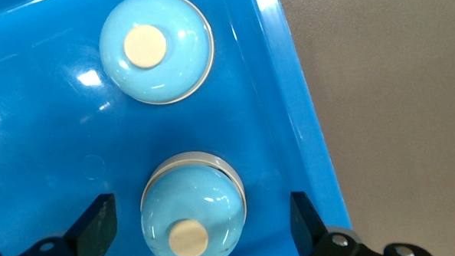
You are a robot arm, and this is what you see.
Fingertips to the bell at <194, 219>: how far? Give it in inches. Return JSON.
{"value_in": 0.6}
